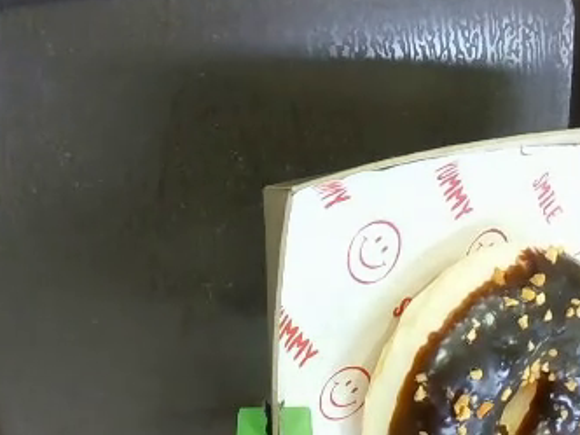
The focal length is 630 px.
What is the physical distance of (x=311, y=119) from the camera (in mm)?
220

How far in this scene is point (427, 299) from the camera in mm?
148

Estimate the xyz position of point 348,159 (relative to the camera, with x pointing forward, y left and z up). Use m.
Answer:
(0.227, -0.021, 0.021)

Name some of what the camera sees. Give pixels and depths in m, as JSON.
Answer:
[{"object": "chocolate donut", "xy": [498, 390], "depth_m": 0.154}, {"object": "box", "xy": [346, 238], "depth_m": 0.139}]

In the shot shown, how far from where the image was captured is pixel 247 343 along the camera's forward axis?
0.825 feet

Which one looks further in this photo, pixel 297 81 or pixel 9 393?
pixel 9 393

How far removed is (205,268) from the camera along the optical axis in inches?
9.31

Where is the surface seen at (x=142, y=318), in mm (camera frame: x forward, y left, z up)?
(241, 58, -39)

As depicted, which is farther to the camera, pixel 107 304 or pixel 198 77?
pixel 107 304

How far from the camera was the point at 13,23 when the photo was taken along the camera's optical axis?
19.2 cm

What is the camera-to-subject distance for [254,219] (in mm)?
232

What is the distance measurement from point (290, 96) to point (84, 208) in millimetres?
84

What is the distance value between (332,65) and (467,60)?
1.96 inches

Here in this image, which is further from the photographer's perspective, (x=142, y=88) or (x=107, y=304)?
(x=107, y=304)

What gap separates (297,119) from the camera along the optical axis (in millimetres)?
219

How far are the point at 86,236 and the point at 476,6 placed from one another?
0.164 metres

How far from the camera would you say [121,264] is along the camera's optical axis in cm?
23.1

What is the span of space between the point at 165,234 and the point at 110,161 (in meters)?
0.034
